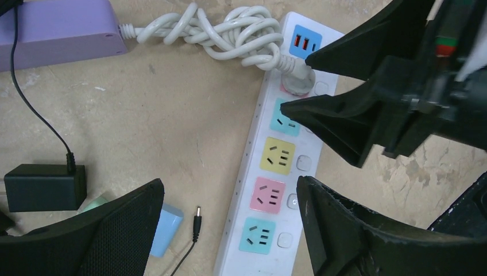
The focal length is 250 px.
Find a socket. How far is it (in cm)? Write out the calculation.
Location: (279, 156)
Opposite edges: (273, 171), (281, 140)
Size in the image = sqrt((281 - 273)**2 + (171 - 140)**2) = 32 px
True size ~ 3.3 cm
Distance from the camera = focal length * true size / size in the image = 250 * 3.3 / 32 = 25.8 cm
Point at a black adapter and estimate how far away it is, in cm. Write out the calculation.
Location: (43, 186)
Opposite edges: (45, 164), (45, 211)
Size in the image = 211 - 164 = 47 px
True size ~ 4.0 cm
Distance from the camera = focal length * true size / size in the image = 250 * 4.0 / 47 = 21.3 cm
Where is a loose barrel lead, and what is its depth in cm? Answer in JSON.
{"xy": [196, 217], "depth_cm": 26.0}
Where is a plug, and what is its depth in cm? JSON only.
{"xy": [298, 85], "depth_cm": 25.1}
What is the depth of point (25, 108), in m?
0.224
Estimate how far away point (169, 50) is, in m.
0.258
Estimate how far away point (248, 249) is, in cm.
24.7
